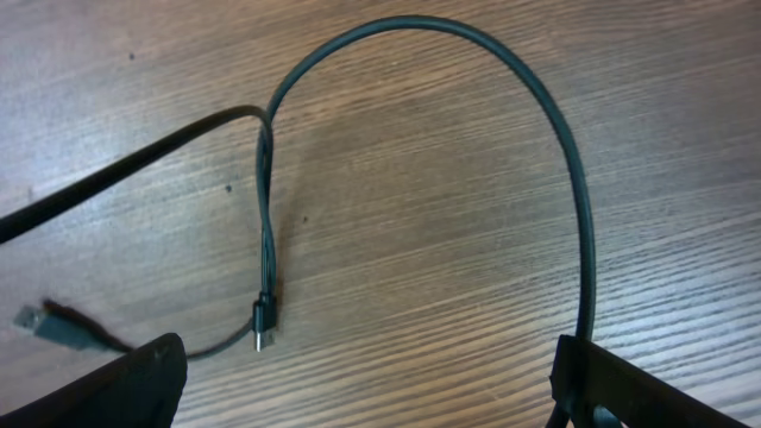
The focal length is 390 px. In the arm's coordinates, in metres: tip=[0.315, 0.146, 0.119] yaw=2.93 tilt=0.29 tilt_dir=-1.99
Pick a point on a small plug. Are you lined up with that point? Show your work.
Small plug: pixel (265, 304)
Going straight down, the gripper lands at: (364, 240)
Error right in the image ≈ -0.057 m
Error up in the image ≈ -0.037 m
Image right, in the arm's axes = (cos(yaw), sin(yaw)) = (cos(2.93), sin(2.93)) = (-0.978, 0.210)
Image up, in the arm's axes = (-sin(yaw), cos(yaw)) = (-0.210, -0.978)
Move = error right * image right + error up * image up = -0.057 * (-0.978, 0.210) + (-0.037) * (-0.210, -0.978) = (0.064, 0.024) m
New position = tip + move = (0.315, 0.146) + (0.064, 0.024) = (0.379, 0.170) m
Distance to move = sqrt(0.064^2 + 0.024^2) = 0.068 m
Lined up (within 0.02 m)? 0.068 >= 0.02, so no
